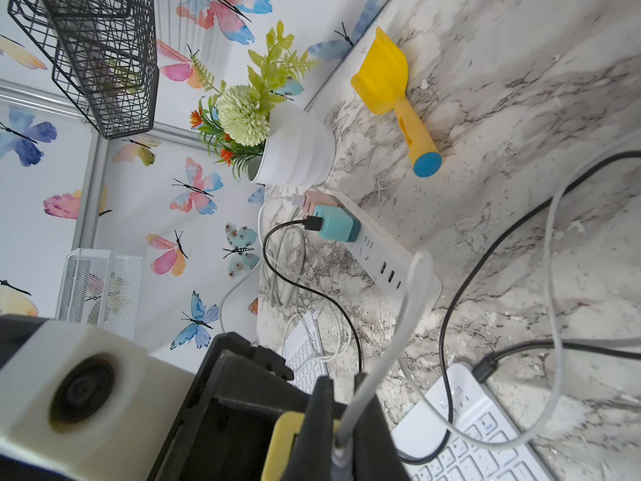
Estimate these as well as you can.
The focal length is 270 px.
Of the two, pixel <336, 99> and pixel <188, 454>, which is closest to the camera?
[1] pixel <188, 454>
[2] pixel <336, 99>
1

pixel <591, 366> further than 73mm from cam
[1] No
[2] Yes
2

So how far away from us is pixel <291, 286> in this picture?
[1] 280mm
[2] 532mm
2

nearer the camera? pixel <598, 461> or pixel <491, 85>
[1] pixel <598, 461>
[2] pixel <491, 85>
1

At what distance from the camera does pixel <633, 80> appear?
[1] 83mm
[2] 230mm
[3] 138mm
3

